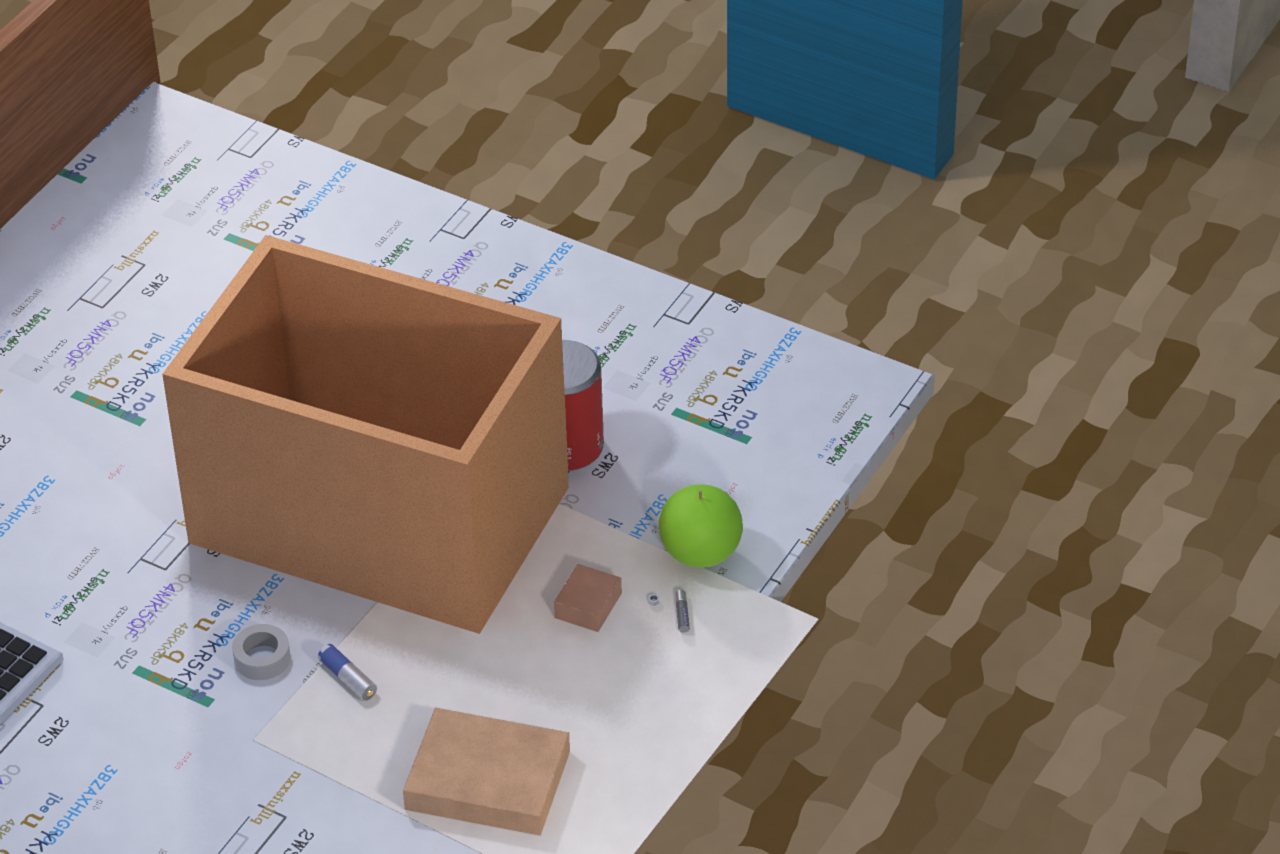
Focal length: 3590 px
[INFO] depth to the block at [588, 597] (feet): 10.7
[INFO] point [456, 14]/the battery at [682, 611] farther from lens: point [456, 14]
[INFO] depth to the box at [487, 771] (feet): 10.2
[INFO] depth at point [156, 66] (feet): 12.6
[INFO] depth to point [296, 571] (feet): 10.9
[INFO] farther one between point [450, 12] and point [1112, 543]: point [450, 12]
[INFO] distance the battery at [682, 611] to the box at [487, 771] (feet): 0.9
